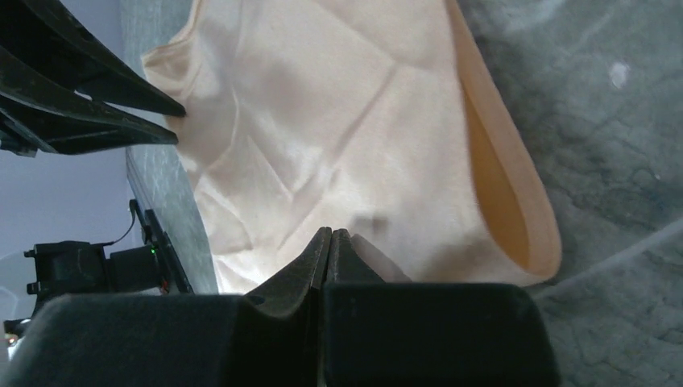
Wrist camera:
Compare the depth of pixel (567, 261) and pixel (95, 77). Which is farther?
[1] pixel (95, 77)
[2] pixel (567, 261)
1
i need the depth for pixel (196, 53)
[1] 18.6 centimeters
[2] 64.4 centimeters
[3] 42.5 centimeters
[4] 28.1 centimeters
4
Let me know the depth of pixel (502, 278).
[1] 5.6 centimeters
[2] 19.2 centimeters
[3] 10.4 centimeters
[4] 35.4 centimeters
3
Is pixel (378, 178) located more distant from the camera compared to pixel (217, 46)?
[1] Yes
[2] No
2
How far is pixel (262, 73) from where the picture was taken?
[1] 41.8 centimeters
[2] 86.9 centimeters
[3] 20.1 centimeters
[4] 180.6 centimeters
3
